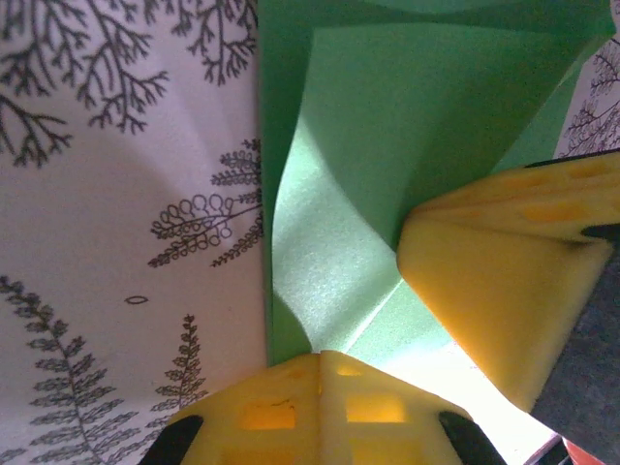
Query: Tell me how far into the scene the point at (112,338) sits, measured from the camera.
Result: About 6.1cm from the camera.
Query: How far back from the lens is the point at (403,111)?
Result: Roughly 7.3cm from the viewpoint.
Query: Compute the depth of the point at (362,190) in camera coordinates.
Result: It's roughly 7.6cm from the lens.
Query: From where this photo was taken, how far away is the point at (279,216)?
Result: It's roughly 6.9cm from the lens.
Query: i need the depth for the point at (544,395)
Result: It's about 6.5cm away.
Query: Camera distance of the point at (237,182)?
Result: Depth: 6.2cm.
